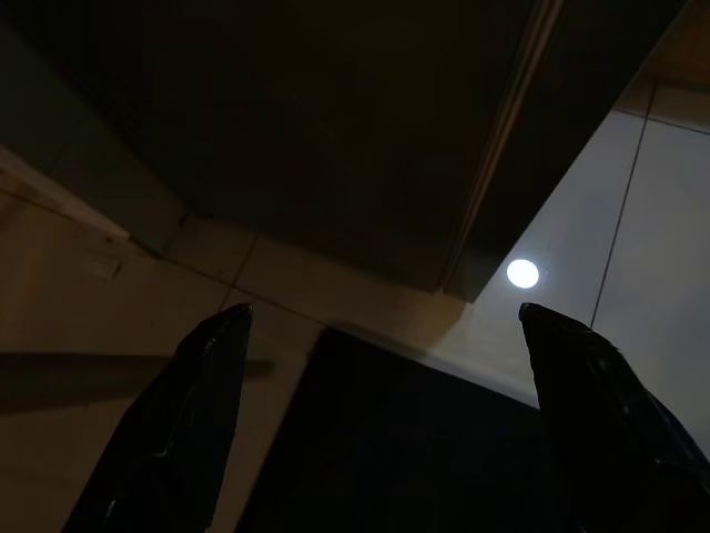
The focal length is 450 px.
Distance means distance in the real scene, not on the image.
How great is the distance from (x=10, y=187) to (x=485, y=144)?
1.01m

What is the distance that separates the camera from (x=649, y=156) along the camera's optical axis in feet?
2.72

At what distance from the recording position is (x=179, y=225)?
86.5 cm

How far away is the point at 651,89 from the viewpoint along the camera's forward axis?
87.6 centimetres

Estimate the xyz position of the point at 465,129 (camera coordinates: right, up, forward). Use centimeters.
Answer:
(7.3, 9.8, 32.4)

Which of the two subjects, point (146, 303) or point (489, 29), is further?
point (146, 303)

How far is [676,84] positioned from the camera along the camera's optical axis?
85.9cm

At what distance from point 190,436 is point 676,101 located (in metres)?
1.06

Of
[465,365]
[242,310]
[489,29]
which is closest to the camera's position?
[242,310]

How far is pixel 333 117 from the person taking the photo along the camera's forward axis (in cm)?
37.1

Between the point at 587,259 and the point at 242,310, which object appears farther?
the point at 587,259

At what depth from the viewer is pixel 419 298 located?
0.77m

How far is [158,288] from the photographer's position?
0.83m

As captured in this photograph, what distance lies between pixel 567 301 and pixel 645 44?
1.949ft

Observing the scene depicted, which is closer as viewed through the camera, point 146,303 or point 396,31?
point 396,31

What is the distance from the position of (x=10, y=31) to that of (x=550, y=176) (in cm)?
55.0

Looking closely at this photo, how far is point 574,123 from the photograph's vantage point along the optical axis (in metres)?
0.27

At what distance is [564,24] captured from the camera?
0.22 m

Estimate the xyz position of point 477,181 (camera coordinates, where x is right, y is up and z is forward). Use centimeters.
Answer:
(9.6, 7.0, 37.8)

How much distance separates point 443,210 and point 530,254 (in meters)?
0.39

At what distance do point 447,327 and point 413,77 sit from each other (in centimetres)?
51.4

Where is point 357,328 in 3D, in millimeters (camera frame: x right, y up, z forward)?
(-8, -105, 766)

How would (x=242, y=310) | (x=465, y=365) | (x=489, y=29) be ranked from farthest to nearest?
(x=465, y=365) > (x=489, y=29) > (x=242, y=310)
